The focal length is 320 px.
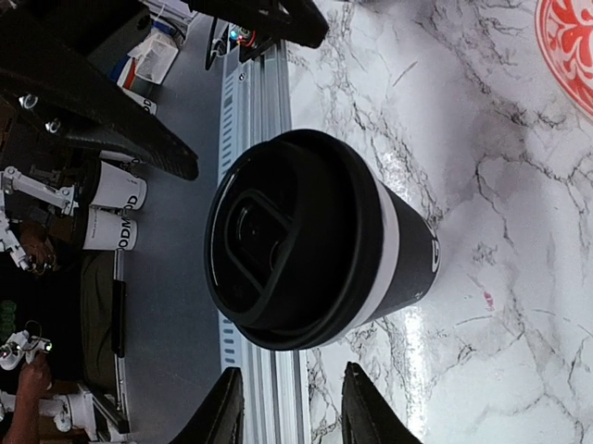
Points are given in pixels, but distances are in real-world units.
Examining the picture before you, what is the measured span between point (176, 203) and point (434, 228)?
1.229 feet

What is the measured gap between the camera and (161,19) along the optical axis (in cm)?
57.8

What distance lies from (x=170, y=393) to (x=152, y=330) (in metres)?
0.108

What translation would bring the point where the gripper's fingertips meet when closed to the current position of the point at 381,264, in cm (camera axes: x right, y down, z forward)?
(2.8, -3.8, 0.4)

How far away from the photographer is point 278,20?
0.112 metres

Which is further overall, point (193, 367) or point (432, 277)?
point (193, 367)

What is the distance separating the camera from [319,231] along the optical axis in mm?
94

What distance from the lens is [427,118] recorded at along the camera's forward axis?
8.09 inches

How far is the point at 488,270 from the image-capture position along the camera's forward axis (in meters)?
0.162

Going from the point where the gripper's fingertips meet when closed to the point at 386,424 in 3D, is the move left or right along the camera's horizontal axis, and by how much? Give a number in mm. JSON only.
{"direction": "right", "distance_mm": 21}

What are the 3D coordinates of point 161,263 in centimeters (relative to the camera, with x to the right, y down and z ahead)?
(-19.6, 6.7, 46.4)

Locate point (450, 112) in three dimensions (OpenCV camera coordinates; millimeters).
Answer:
(112, -74, 193)

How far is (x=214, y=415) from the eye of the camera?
6.5cm

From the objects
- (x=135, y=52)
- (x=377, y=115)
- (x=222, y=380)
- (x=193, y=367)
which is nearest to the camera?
(x=222, y=380)

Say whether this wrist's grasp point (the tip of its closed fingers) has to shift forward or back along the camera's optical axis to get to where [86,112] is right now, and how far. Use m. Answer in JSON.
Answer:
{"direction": "back", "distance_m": 0.018}

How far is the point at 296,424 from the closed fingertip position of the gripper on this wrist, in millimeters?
194

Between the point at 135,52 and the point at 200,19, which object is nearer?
the point at 200,19

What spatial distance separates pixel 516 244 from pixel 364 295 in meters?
0.123

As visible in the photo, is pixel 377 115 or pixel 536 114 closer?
pixel 536 114

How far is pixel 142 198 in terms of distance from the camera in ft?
1.828

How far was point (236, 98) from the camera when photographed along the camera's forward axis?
0.390 metres

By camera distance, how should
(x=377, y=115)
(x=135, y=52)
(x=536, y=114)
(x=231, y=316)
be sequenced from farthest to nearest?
(x=135, y=52)
(x=377, y=115)
(x=536, y=114)
(x=231, y=316)

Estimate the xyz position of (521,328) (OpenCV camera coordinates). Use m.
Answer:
(0.132, 0.062, 0.141)

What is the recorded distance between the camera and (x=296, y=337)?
10.3 centimetres

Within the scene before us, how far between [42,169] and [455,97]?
3.220 m

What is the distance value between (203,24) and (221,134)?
1.100ft

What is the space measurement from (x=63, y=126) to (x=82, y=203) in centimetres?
48.7
